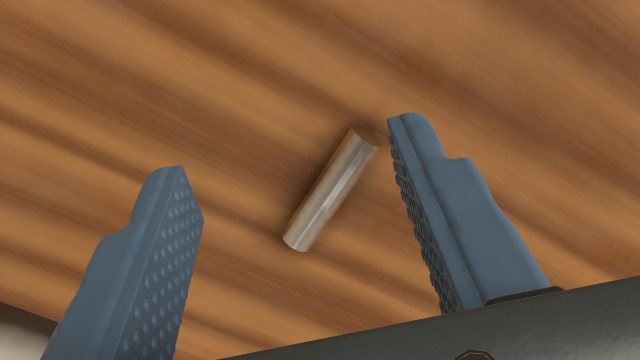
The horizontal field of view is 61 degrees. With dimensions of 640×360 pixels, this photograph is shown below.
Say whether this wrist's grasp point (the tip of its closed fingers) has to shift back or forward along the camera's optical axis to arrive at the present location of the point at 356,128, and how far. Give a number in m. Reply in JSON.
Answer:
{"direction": "forward", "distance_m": 0.170}

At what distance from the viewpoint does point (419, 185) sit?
0.374ft

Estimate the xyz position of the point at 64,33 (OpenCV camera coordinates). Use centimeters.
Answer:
(-13.8, -7.9, 29.3)

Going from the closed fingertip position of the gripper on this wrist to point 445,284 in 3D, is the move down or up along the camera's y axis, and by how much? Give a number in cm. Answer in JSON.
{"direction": "down", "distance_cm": 2.0}

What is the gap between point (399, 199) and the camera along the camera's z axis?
36.1cm

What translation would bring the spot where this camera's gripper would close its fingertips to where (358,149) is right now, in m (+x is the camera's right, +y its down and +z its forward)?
(0.030, -0.015, 0.163)

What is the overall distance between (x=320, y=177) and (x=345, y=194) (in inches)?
0.74

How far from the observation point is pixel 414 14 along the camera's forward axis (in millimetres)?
298

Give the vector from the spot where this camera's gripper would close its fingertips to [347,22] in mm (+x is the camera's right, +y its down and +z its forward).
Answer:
(23, -84, 146)

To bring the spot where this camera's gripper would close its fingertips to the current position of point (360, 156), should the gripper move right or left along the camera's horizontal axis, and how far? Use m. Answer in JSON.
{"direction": "right", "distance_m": 0.032}

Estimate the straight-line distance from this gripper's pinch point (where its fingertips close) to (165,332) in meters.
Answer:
0.06

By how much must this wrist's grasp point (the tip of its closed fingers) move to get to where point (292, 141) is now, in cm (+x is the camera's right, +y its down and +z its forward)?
(-0.9, -2.1, 18.2)

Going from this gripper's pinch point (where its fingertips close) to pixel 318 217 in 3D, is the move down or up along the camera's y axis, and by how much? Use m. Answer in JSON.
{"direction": "down", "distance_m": 0.026}

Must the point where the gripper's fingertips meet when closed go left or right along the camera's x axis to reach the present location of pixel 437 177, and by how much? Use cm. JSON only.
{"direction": "right", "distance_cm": 3.3}

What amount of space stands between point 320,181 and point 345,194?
17mm

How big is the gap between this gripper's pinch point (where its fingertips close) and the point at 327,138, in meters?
0.18

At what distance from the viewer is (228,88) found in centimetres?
31.4

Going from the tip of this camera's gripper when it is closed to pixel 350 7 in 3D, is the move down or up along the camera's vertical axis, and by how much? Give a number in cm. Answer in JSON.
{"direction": "up", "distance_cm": 9.1}

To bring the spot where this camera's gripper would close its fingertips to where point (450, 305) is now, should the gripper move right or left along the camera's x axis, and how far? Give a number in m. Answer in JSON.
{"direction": "right", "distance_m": 0.031}

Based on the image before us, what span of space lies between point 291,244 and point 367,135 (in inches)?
3.41
